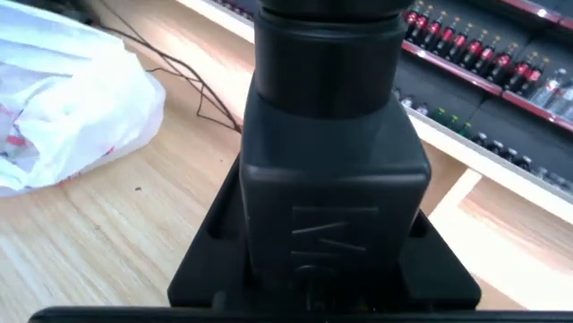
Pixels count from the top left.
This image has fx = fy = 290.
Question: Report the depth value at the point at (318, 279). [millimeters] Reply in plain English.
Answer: The point at (318, 279) sits 74 millimeters from the camera.

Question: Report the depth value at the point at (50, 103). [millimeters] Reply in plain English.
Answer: The point at (50, 103) sits 327 millimeters from the camera.

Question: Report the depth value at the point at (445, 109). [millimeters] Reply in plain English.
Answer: The point at (445, 109) sits 1850 millimeters from the camera.

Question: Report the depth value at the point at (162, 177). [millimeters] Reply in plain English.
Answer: The point at (162, 177) sits 346 millimeters from the camera.

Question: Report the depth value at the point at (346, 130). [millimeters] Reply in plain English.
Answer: The point at (346, 130) sits 63 millimeters from the camera.

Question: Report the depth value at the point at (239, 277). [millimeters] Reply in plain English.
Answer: The point at (239, 277) sits 70 millimeters from the camera.

